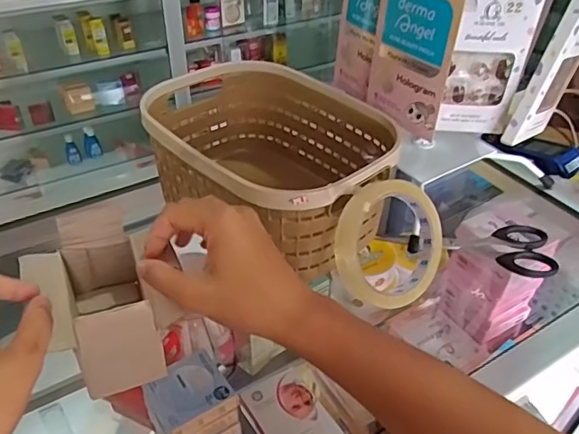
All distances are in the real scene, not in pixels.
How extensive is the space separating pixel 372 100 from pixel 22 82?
1511 mm

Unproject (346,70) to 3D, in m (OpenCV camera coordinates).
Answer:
(0.054, -0.138, 0.510)

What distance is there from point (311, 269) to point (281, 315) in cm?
10.8

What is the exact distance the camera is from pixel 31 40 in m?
1.636

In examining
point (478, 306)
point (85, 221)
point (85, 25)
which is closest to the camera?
point (85, 221)

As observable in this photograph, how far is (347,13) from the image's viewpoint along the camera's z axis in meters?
0.486

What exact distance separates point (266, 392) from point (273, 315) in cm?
29.0

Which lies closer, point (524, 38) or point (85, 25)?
point (524, 38)

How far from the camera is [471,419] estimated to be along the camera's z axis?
0.299 meters

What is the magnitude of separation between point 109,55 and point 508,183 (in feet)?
4.860

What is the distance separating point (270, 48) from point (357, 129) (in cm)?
165.1

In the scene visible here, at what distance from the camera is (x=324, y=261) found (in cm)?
42.2

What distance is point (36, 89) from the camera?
5.506ft

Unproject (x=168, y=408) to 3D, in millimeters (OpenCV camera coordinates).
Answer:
(-104, 164, 449)

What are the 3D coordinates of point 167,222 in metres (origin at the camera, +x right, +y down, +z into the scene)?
(-0.080, 0.004, 0.348)

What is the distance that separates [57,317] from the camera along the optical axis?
333mm

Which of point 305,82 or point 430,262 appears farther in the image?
point 305,82

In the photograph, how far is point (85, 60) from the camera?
171.8 cm

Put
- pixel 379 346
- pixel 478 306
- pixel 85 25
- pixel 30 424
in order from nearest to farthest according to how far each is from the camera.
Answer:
pixel 379 346 < pixel 478 306 < pixel 30 424 < pixel 85 25

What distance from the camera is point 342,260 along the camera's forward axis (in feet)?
1.268

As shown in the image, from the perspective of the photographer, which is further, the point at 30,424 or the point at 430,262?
the point at 30,424

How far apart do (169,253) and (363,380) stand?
0.163 metres

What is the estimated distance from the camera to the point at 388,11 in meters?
0.431
